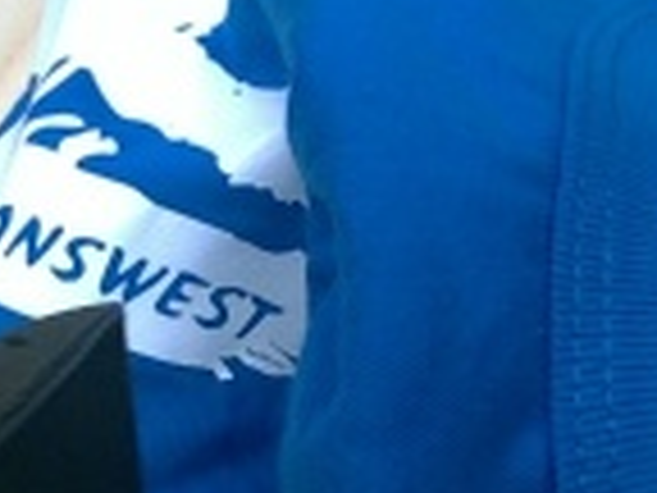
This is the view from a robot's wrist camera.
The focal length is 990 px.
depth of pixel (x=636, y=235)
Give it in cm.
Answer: That's 9.8 cm.
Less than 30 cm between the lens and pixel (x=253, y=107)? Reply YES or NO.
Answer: YES
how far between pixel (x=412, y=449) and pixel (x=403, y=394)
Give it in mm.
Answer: ~5 mm
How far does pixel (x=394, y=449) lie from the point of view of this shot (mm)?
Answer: Estimated at 88 mm.
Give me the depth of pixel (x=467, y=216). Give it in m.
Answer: Approximately 0.095 m.
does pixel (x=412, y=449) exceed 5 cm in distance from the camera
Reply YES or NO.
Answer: YES
